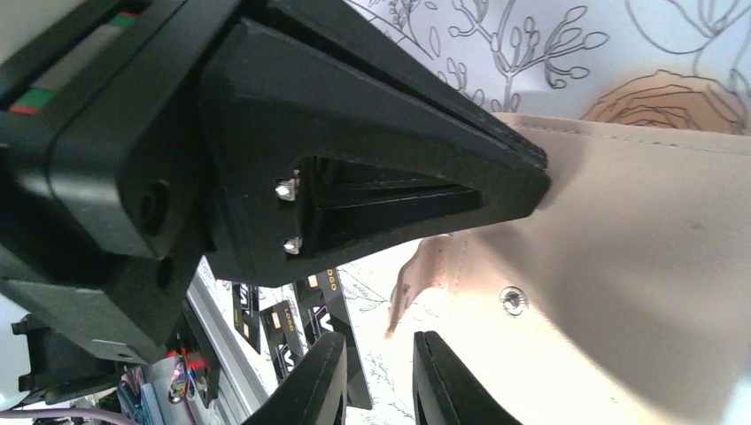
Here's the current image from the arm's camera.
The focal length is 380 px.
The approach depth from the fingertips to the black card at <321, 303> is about 10 centimetres.
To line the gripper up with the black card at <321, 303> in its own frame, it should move 4 centimetres left and 7 centimetres down.
